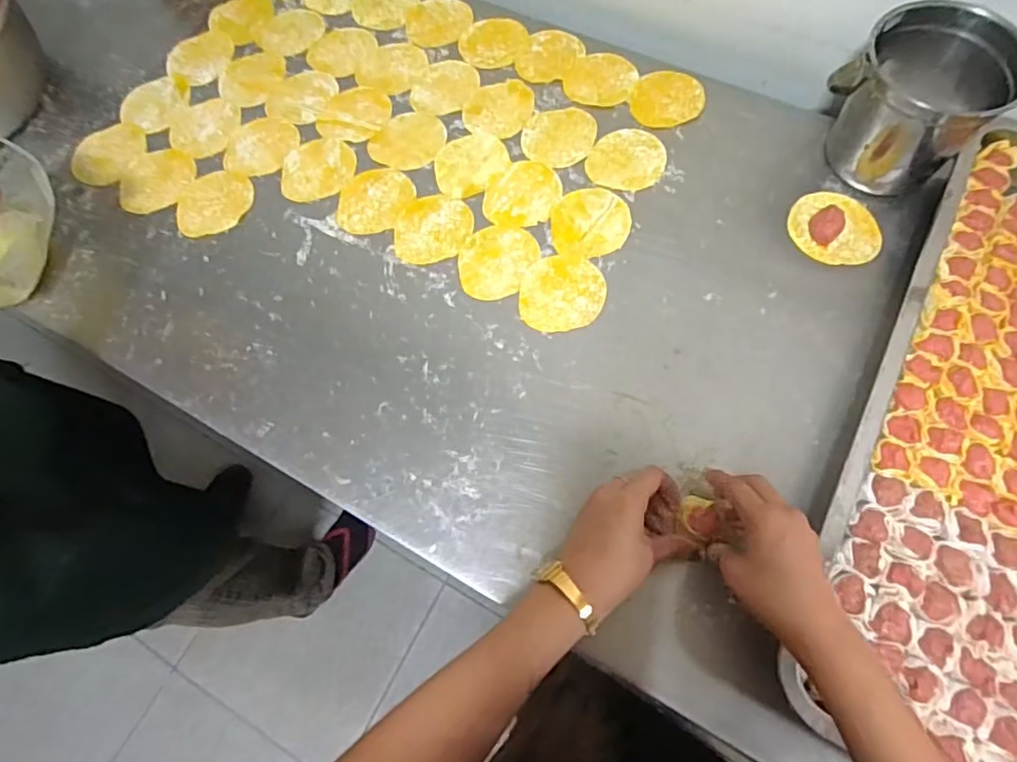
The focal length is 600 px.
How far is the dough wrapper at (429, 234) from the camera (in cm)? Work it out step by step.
Endpoints: (393, 230), (474, 230)
Physical size: about 8.6 cm
Size in pixels = 474 - 393 = 81 px
Depth = focal length * physical size / size in pixels = 600 * 8.6 / 81 = 63.7 cm
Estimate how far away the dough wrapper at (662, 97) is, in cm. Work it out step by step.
Endpoints: (627, 100), (705, 100)
Physical size: about 9.0 cm
Size in pixels = 705 - 627 = 78 px
Depth = focal length * physical size / size in pixels = 600 * 9.0 / 78 = 69.2 cm
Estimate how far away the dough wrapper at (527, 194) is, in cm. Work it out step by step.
Endpoints: (484, 193), (563, 193)
Physical size: about 8.5 cm
Size in pixels = 563 - 484 = 79 px
Depth = focal length * physical size / size in pixels = 600 * 8.5 / 79 = 64.6 cm
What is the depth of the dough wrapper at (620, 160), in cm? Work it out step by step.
Endpoints: (584, 162), (667, 162)
Physical size: about 9.1 cm
Size in pixels = 667 - 584 = 83 px
Depth = focal length * physical size / size in pixels = 600 * 9.1 / 83 = 65.8 cm
